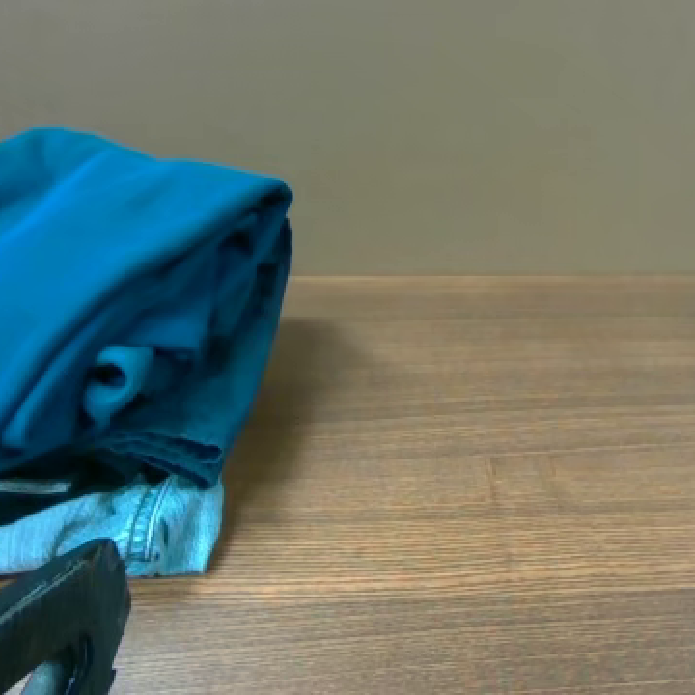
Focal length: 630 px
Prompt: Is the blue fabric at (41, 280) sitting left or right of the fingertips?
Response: left

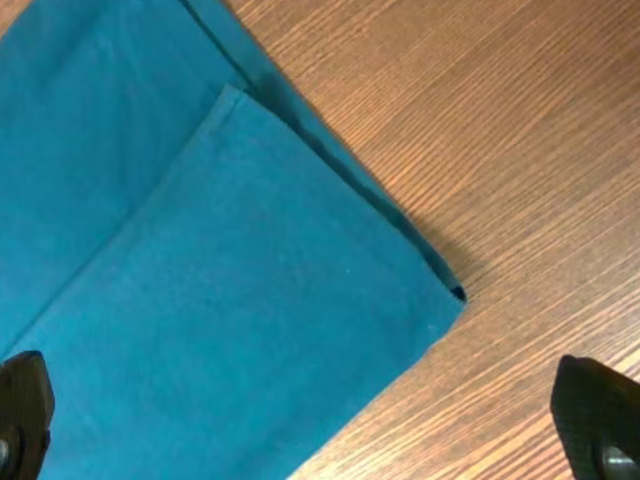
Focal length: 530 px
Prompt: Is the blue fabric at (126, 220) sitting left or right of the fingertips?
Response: left

